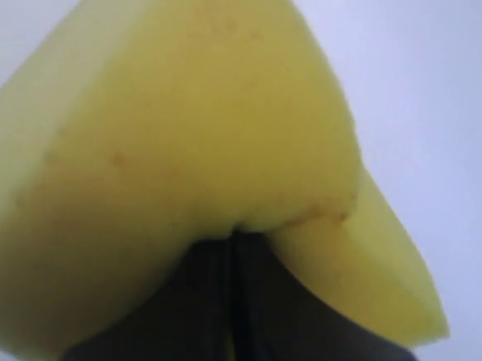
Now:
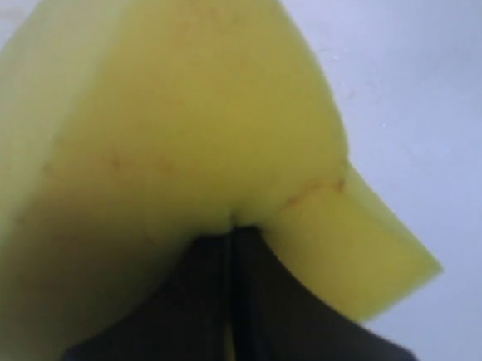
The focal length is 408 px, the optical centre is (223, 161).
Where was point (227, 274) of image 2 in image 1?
on the gripper
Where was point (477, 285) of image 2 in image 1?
out of view
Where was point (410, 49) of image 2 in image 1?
out of view
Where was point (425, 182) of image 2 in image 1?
out of view
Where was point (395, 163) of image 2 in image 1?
out of view
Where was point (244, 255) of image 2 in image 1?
on the gripper
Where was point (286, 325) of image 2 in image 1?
on the gripper
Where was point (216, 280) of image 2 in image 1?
on the gripper
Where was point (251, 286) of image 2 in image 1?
on the gripper
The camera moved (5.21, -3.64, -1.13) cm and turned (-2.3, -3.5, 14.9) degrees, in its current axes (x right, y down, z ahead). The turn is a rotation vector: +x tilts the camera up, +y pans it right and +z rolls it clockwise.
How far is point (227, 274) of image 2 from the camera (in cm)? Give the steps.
In image 1: it moves with the camera, so can't triangulate
Depth ≈ 10.8 cm
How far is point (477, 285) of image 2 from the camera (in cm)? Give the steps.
In image 1: out of view, so can't triangulate
Depth ≈ 18.9 cm
